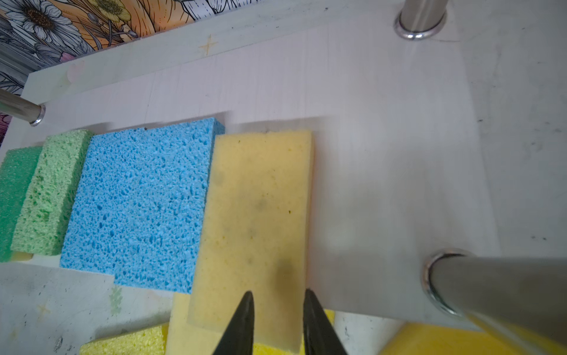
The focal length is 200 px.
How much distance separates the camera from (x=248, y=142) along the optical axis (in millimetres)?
133

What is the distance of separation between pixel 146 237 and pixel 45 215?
0.136 m

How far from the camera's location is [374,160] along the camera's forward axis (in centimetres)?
12.7

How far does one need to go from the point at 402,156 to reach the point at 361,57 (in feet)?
0.252

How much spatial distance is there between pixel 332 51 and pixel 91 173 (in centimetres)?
24.0

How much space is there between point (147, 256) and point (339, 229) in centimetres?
13.8

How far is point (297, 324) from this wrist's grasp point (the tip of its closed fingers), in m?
0.021

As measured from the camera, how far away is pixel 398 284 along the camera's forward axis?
0.356 ft

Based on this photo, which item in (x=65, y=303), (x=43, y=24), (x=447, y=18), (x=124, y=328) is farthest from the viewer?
(x=43, y=24)

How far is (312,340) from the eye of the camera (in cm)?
6.7

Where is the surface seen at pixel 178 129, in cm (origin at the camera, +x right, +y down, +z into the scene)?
(-8.3, -4.6, 16.5)

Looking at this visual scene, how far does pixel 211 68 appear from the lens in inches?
7.55

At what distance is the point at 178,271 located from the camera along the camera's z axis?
0.443ft

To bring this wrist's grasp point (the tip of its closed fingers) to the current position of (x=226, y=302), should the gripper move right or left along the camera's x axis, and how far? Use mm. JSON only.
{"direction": "left", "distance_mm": 29}

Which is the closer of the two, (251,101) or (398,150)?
(398,150)

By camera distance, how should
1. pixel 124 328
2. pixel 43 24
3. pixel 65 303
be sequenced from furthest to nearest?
pixel 43 24 > pixel 65 303 > pixel 124 328

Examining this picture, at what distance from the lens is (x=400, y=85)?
133 mm

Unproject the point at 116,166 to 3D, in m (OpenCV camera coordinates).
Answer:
(-0.148, -0.019, 0.181)

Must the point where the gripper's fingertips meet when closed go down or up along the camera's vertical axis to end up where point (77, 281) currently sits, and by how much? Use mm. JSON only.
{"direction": "down", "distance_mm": 70}

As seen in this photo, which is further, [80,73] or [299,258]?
[80,73]

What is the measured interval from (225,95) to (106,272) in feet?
0.552

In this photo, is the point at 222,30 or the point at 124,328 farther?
the point at 222,30

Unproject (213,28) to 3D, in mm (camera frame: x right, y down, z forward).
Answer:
(-100, -230, 306)

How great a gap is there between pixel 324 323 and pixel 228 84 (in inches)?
7.20

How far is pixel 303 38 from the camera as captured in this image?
0.166m

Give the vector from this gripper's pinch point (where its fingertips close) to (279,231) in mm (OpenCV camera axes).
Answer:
(2, -27, 19)

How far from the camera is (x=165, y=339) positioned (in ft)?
0.663
